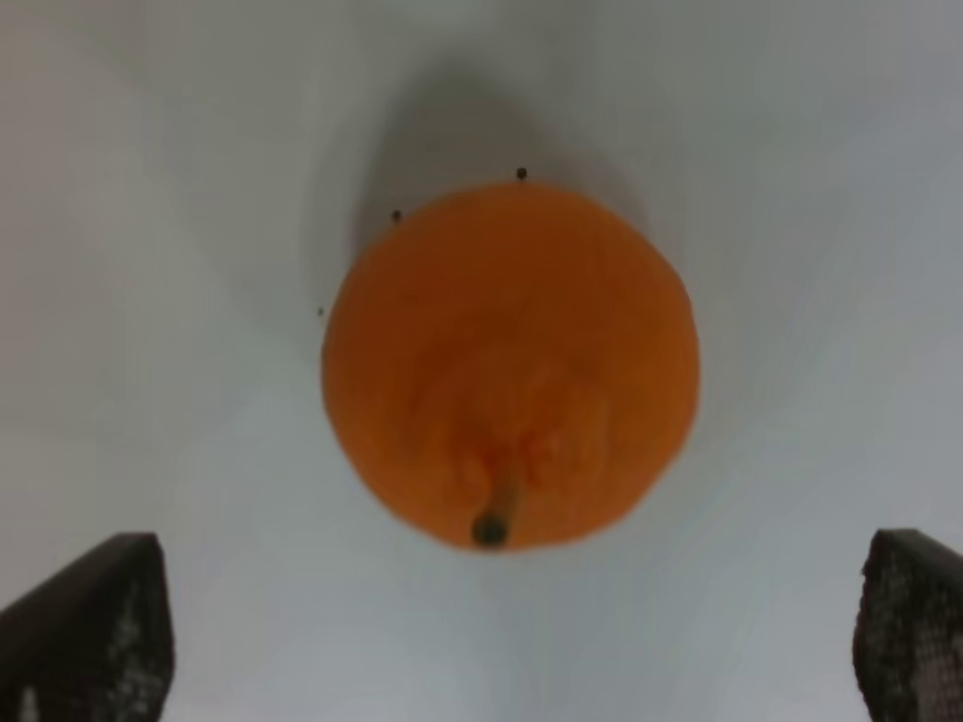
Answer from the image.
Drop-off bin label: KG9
[request] up or down in the picture so the gripper points at the orange at x=512, y=364
[reply] Up.
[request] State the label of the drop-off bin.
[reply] KG9
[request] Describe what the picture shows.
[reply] A blurry close-up shows a rounded orange item with a dark-tipped stem on a plain whitish surface, with dark textured gripper tips at the lower corners.
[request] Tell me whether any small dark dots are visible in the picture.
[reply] Yes, there are a few.
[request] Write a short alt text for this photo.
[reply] A round orange object with a short stem sits on a pale surface between two dark gripper tips.
